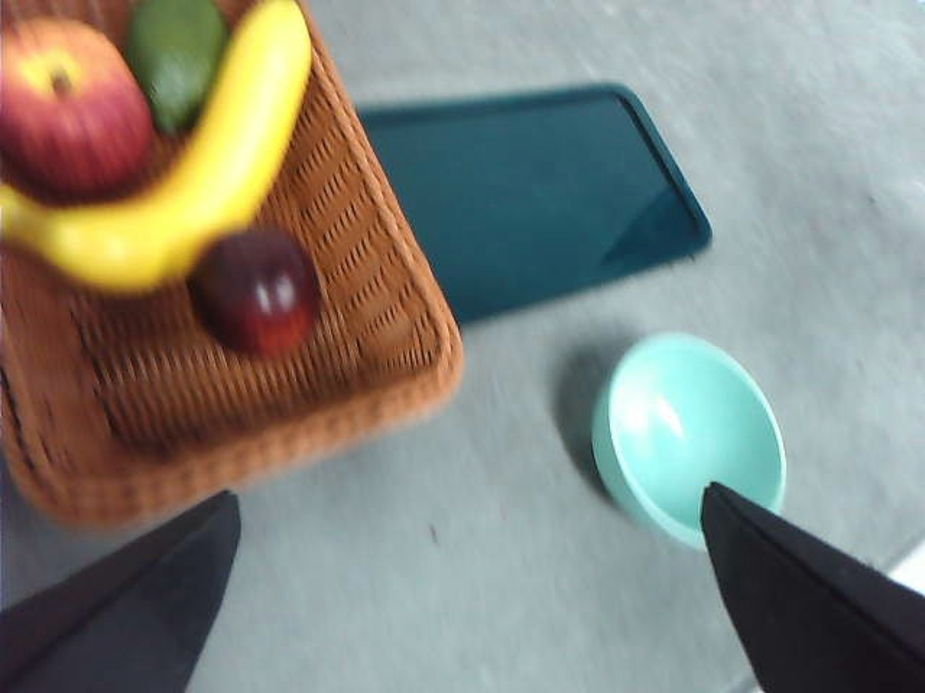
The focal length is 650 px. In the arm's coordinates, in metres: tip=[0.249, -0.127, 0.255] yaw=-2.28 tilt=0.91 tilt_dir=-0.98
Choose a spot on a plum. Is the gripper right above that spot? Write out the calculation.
Plum: pixel (256, 292)
Where the gripper would land: (319, 630)
Error right in the image: about -0.054 m
Error up in the image: about 0.133 m
Image right, in the arm's axes = (cos(yaw), sin(yaw)) = (cos(-2.28), sin(-2.28)) = (-0.651, -0.759)
Image up, in the arm's axes = (-sin(yaw), cos(yaw)) = (0.759, -0.651)
Move = error right * image right + error up * image up = -0.054 * (-0.651, -0.759) + 0.133 * (0.759, -0.651) = (0.136, -0.046) m
New position = tip + move = (0.249, -0.127) + (0.136, -0.046) = (0.385, -0.173) m
Distance to move = sqrt(0.136^2 + (-0.046)^2) = 0.144 m
Lined up (within 0.02 m)? 0.144 >= 0.02, so no
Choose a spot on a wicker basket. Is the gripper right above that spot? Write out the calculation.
Wicker basket: pixel (363, 309)
Where the gripper would land: (319, 630)
Error right in the image: about 0.001 m
Error up in the image: about 0.162 m
Image right, in the arm's axes = (cos(yaw), sin(yaw)) = (cos(-2.28), sin(-2.28)) = (-0.651, -0.759)
Image up, in the arm's axes = (-sin(yaw), cos(yaw)) = (0.759, -0.651)
Move = error right * image right + error up * image up = 0.001 * (-0.651, -0.759) + 0.162 * (0.759, -0.651) = (0.122, -0.106) m
New position = tip + move = (0.249, -0.127) + (0.122, -0.106) = (0.371, -0.233) m
Distance to move = sqrt(0.122^2 + (-0.106)^2) = 0.162 m
Lined up (within 0.02 m)? 0.162 >= 0.02, so no
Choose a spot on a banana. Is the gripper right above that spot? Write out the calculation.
Banana: pixel (190, 159)
Where the gripper would land: (319, 630)
Error right in the image: about -0.097 m
Error up in the image: about 0.212 m
Image right, in the arm's axes = (cos(yaw), sin(yaw)) = (cos(-2.28), sin(-2.28)) = (-0.651, -0.759)
Image up, in the arm's axes = (-sin(yaw), cos(yaw)) = (0.759, -0.651)
Move = error right * image right + error up * image up = -0.097 * (-0.651, -0.759) + 0.212 * (0.759, -0.651) = (0.224, -0.064) m
New position = tip + move = (0.249, -0.127) + (0.224, -0.064) = (0.473, -0.191) m
Distance to move = sqrt(0.224^2 + (-0.064)^2) = 0.233 m
Lined up (within 0.02 m)? 0.233 >= 0.02, so no
